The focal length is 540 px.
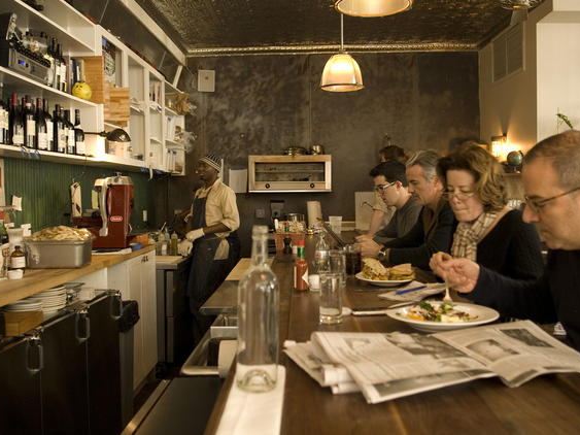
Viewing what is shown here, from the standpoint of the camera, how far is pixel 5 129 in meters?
2.98

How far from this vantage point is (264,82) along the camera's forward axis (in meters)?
7.51

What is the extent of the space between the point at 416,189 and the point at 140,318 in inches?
93.5

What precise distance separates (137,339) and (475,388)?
3477mm

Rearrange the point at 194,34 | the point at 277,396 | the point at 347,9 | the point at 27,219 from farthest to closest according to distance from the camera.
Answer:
the point at 194,34, the point at 27,219, the point at 347,9, the point at 277,396

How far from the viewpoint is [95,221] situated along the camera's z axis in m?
3.98

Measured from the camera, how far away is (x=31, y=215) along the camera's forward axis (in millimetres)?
3910

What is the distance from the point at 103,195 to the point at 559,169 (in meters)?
3.20

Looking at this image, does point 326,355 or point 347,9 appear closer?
point 326,355

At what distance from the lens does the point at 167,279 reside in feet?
16.1

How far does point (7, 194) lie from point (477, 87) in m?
6.13

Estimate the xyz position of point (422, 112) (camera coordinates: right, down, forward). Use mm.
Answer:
(1859, -1462, 7449)

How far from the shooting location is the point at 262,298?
108 centimetres

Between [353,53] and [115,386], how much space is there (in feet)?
18.7

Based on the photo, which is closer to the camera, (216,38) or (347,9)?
(347,9)

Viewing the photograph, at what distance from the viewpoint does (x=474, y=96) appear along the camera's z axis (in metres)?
7.45

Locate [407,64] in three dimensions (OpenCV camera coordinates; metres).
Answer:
(1.64, -2.13, 7.43)

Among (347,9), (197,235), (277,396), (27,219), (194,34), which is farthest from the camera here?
(194,34)

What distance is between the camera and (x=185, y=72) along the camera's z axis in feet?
23.9

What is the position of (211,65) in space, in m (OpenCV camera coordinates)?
(-1.08, -2.11, 7.52)

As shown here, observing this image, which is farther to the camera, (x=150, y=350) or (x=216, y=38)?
(x=216, y=38)

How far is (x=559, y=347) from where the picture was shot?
119 cm

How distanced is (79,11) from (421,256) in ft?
10.1
